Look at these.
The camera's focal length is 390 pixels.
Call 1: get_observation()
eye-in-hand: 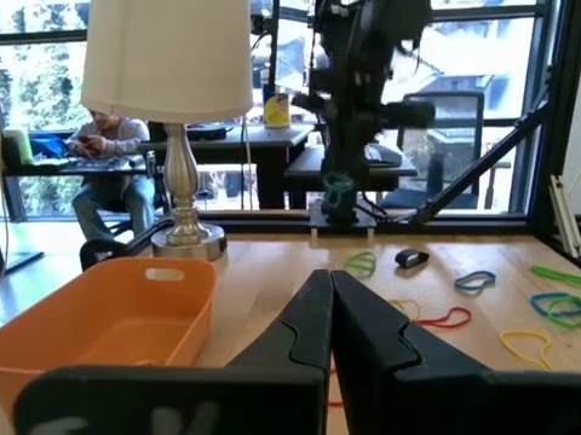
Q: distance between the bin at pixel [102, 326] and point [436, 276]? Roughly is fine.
45cm
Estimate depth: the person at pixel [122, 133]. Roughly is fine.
238cm
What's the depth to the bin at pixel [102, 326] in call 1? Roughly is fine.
43cm
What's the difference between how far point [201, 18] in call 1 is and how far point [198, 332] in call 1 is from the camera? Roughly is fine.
14cm
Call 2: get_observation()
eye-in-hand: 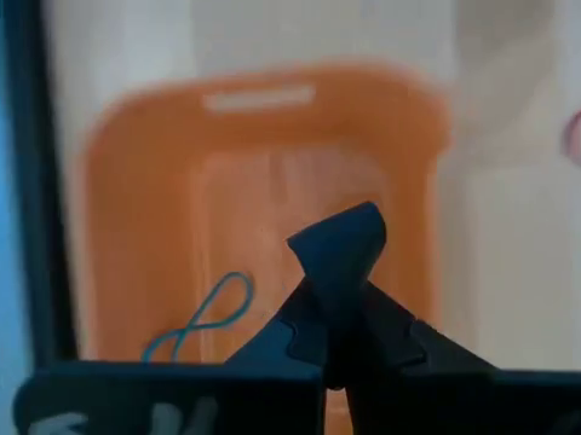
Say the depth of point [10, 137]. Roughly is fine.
25cm
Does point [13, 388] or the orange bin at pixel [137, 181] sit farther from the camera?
point [13, 388]
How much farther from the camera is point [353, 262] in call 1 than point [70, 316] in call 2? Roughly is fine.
38cm
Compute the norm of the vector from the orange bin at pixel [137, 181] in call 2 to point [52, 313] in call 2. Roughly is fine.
12cm
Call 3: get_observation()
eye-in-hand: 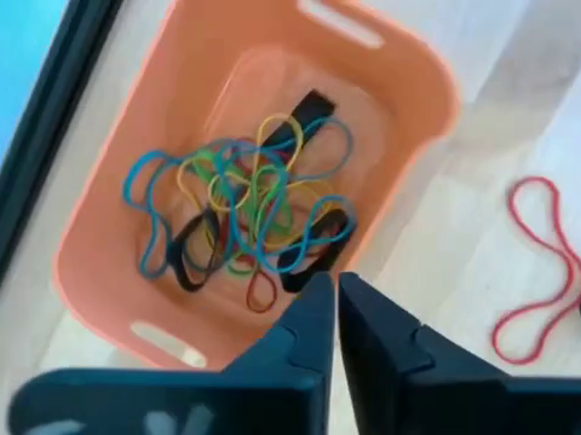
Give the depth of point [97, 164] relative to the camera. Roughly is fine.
20cm
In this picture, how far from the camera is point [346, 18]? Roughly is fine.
19cm
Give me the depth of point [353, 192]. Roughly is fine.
26cm
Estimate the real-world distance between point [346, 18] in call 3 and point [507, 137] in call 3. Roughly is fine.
14cm
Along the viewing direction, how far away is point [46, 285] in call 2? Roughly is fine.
24cm
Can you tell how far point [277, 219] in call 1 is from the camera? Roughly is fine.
83cm
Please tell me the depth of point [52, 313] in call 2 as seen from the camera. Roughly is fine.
24cm
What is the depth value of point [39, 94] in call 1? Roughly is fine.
301cm
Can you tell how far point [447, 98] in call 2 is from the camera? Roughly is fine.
20cm
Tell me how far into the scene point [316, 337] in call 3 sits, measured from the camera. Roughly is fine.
7cm
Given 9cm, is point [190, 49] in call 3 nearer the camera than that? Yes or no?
no
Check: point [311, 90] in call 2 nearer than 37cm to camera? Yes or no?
yes
